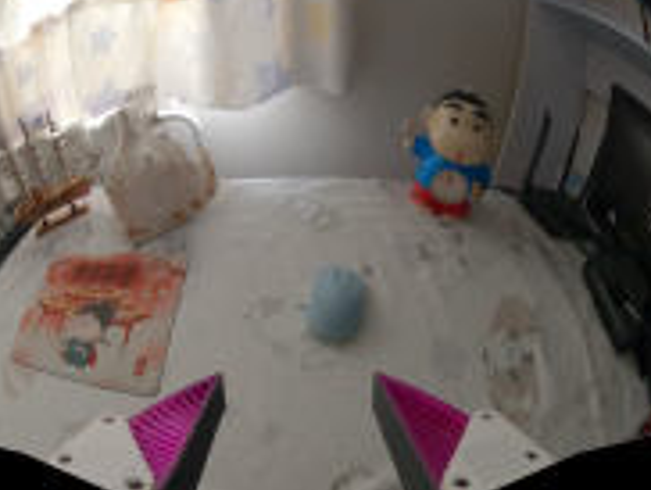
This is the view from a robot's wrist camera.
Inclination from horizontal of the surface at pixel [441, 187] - 90°
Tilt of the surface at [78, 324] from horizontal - 2°
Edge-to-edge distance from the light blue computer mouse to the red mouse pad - 6 inches
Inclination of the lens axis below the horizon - 42°
